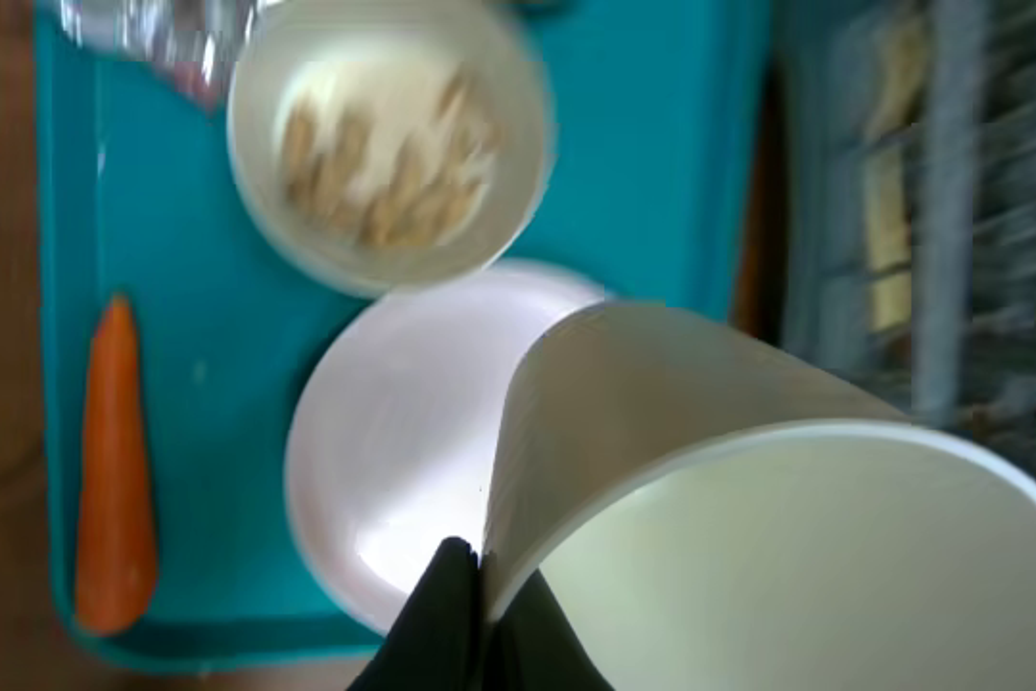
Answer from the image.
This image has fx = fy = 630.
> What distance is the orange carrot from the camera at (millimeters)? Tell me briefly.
Close to 253 mm.
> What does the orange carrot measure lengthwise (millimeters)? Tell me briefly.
Roughly 140 mm at its longest.
